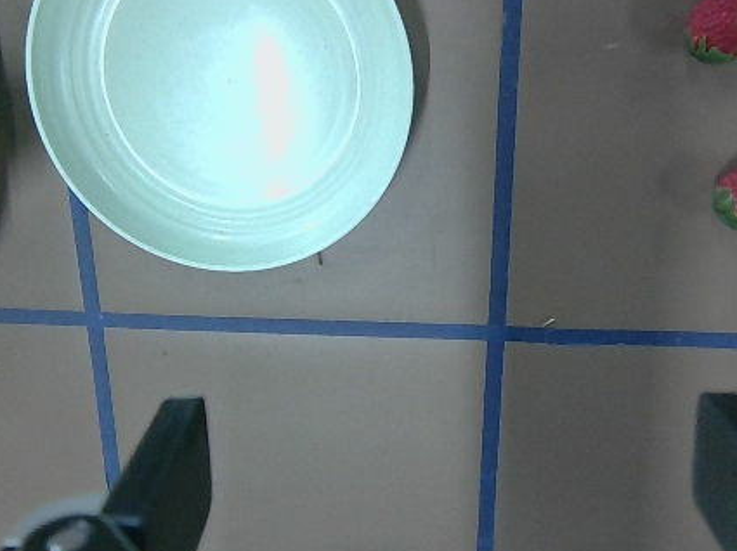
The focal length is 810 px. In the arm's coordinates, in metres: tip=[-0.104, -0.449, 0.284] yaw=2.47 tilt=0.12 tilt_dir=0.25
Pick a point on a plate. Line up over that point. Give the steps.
Plate: pixel (222, 64)
Going straight down, the gripper lands at: (463, 130)
Error right in the picture ≈ -0.124 m
Error up in the picture ≈ 0.036 m
Picture right, in the arm's axes = (cos(yaw), sin(yaw)) = (cos(2.47), sin(2.47)) = (-0.783, 0.622)
Picture up, in the arm's axes = (-sin(yaw), cos(yaw)) = (-0.622, -0.783)
Move = error right * picture right + error up * picture up = -0.124 * (-0.783, 0.622) + 0.036 * (-0.622, -0.783) = (0.075, -0.105) m
New position = tip + move = (-0.104, -0.449) + (0.075, -0.105) = (-0.029, -0.554) m
Length of the move = sqrt(0.075^2 + (-0.105)^2) = 0.129 m
Lined up before the move (within 0.02 m)? 0.129 >= 0.02, so no
